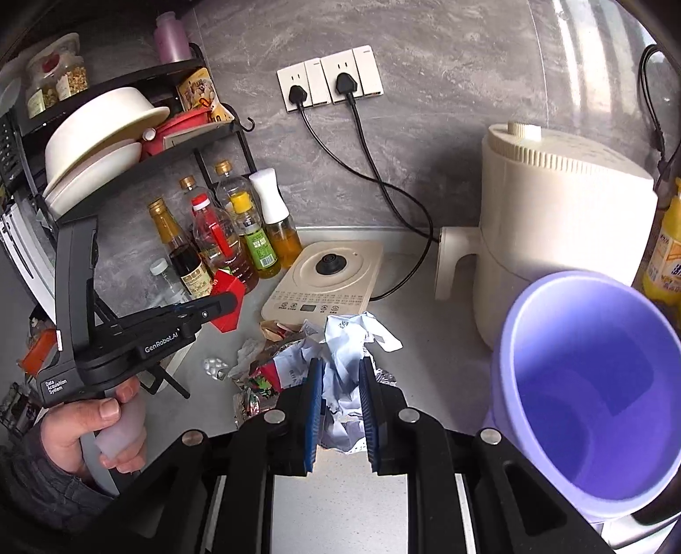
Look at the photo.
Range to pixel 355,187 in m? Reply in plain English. Pixel 355,187 appears at a camera distance of 0.479 m.
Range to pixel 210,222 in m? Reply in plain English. Pixel 210,222 appears at a camera distance of 0.443 m.
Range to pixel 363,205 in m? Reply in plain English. Pixel 363,205 appears at a camera distance of 0.496 m.
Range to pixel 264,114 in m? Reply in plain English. Pixel 264,114 appears at a camera distance of 0.436 m.
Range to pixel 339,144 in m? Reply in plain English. Pixel 339,144 appears at a camera distance of 0.434 m.
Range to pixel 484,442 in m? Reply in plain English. Pixel 484,442 appears at a camera distance of 0.059 m.
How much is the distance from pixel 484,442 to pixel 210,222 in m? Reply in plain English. Between pixel 484,442 and pixel 210,222, the distance is 0.494 m.
